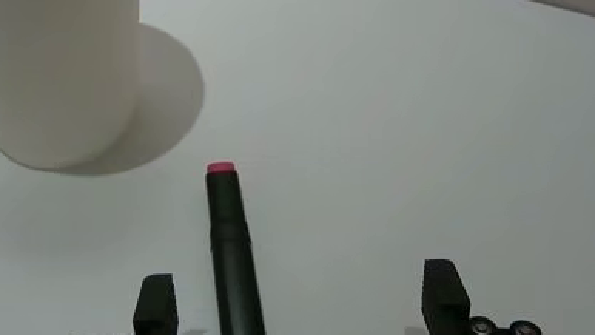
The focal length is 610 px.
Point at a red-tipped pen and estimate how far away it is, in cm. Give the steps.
Pixel: (235, 274)
Endpoints: (217, 294), (258, 288)
Span in the image = √((258 − 217)² + (294 − 288)²) = 41 px
True span ≈ 1.5 cm
Depth = focal length × true span / span in the image = 610 × 1.5 / 41 = 22.3 cm
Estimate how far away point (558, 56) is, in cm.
33.1
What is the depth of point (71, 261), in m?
0.239
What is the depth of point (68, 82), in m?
0.209
